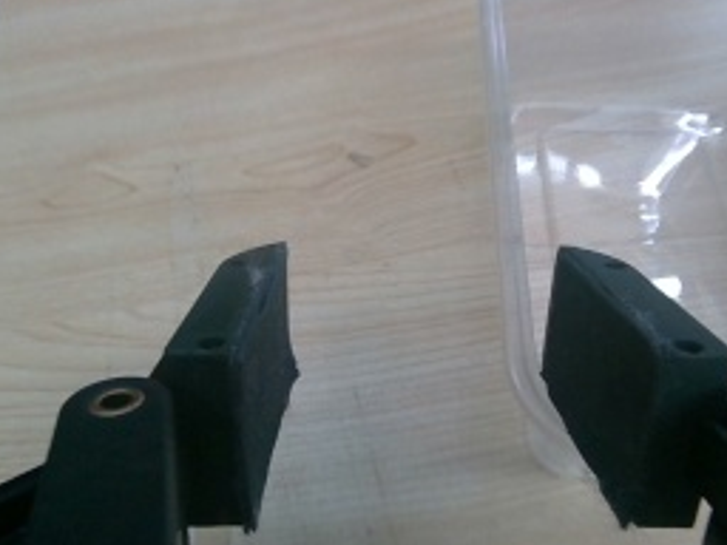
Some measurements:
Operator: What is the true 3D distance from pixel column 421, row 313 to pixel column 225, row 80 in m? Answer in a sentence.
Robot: From pixel column 421, row 313 to pixel column 225, row 80 it is 0.135 metres.
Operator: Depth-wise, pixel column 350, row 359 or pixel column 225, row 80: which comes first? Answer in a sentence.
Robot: Comparing pixel column 350, row 359 and pixel column 225, row 80, the smaller distance from the camera belongs to pixel column 350, row 359.
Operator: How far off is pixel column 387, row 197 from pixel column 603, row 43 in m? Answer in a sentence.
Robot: The vector from pixel column 603, row 43 to pixel column 387, row 197 has a length of 0.123 metres.
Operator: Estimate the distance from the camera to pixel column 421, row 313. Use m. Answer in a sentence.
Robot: From where the picture was taken, pixel column 421, row 313 is about 0.182 metres away.
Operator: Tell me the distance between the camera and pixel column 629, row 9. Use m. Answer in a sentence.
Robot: Looking through the camera, pixel column 629, row 9 is about 0.268 metres away.
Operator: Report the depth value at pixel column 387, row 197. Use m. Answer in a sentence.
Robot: The photo places pixel column 387, row 197 at a depth of 0.209 metres.
